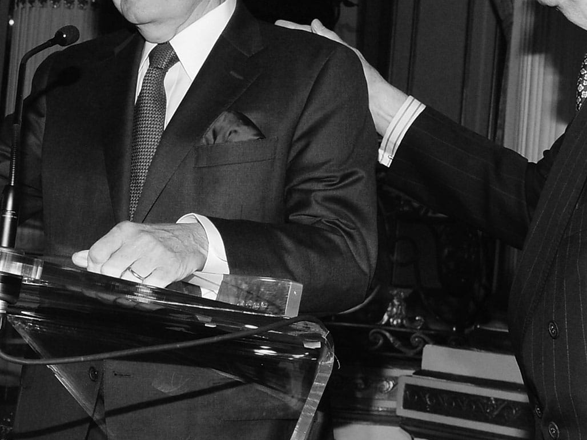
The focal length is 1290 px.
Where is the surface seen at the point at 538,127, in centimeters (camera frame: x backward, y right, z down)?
(-442, 85, -32)

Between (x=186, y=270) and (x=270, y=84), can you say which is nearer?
(x=186, y=270)

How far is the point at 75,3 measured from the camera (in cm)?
589

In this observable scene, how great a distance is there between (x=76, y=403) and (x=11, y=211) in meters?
0.33

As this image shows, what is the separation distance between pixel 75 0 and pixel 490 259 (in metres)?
2.33

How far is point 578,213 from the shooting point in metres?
1.42

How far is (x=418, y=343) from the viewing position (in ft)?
15.3

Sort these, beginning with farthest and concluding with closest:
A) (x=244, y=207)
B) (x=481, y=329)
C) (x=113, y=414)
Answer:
(x=481, y=329) > (x=244, y=207) > (x=113, y=414)

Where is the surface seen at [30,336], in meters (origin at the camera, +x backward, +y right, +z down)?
(-1.28, -0.26, 0.11)

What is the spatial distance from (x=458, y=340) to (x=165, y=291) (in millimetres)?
3421

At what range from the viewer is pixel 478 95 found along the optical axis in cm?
871

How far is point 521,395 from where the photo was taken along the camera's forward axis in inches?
151

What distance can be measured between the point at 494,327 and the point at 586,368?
3873 mm

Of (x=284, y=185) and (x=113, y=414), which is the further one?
(x=284, y=185)

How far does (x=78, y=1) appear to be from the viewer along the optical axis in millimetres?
5888

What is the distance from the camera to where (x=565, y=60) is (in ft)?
14.4

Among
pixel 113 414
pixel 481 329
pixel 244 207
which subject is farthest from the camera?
pixel 481 329

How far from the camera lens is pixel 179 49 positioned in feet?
6.32

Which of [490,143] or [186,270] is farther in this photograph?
[490,143]

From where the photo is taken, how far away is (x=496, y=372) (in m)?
3.99

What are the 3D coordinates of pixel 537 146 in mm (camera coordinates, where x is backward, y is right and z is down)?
(-4401, 837, -251)

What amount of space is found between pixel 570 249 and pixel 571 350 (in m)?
0.11

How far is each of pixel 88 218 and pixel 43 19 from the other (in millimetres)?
4285
